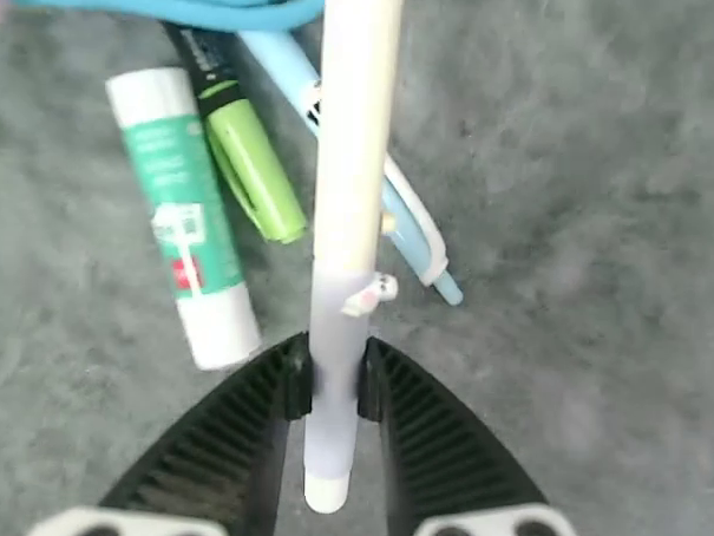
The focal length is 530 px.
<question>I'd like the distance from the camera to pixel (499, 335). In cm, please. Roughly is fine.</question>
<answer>~17 centimetres.</answer>
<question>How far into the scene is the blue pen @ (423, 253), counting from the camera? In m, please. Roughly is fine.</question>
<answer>~0.16 metres.</answer>
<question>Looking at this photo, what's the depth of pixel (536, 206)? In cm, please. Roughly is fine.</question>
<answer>~16 centimetres.</answer>
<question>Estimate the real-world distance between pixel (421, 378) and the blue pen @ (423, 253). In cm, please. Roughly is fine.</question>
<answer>~5 centimetres.</answer>
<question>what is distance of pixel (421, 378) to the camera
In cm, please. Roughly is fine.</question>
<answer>~12 centimetres.</answer>
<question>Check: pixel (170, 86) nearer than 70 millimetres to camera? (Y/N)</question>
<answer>N.</answer>
